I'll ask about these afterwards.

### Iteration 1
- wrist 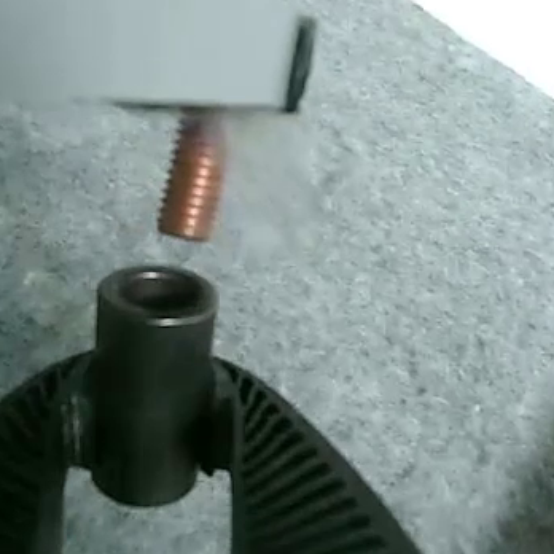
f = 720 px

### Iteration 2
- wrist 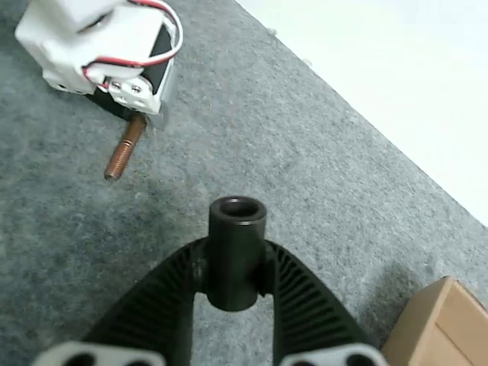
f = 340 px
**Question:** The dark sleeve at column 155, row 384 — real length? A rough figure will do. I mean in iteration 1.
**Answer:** 38 mm

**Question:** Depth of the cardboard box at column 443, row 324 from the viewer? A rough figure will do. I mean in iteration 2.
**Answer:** 269 mm

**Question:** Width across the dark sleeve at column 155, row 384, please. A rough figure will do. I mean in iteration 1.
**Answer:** 21 mm

